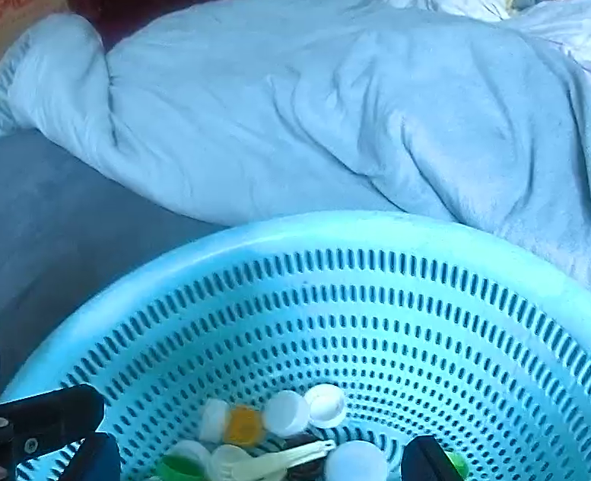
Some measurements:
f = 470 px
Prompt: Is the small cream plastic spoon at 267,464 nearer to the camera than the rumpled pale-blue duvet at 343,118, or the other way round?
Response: I'd say the small cream plastic spoon.

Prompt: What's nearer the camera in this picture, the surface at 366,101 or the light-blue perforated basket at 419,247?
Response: The light-blue perforated basket at 419,247 is closer to the camera.

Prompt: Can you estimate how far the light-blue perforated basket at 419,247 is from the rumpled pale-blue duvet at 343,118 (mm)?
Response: I get 266 mm.

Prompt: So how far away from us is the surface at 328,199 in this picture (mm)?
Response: About 492 mm.

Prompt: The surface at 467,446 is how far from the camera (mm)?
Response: 269 mm or so.

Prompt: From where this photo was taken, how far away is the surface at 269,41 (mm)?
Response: The depth is 891 mm.

